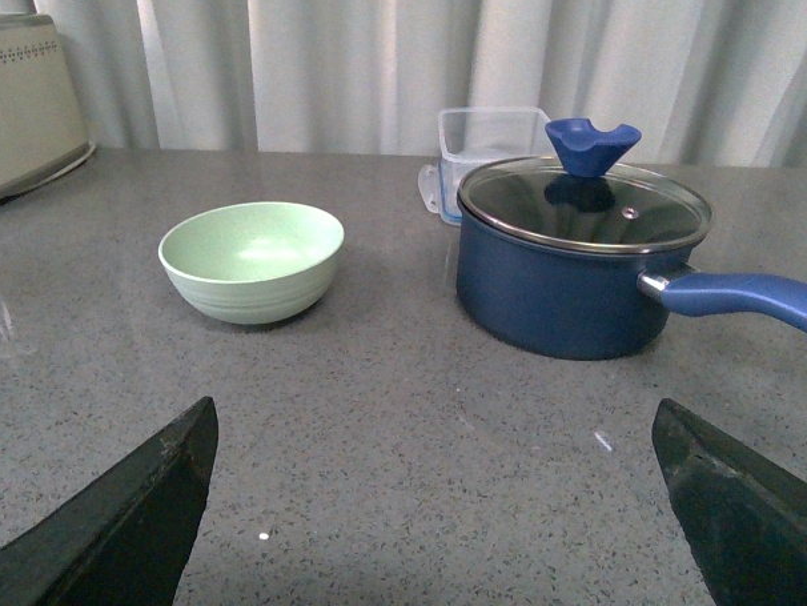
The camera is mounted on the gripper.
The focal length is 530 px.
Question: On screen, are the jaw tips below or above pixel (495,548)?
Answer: above

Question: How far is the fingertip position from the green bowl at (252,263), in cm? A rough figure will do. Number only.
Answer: 37

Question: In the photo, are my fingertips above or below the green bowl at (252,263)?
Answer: below

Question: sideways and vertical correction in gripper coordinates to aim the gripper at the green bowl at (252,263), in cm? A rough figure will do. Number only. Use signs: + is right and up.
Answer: [-12, -13]

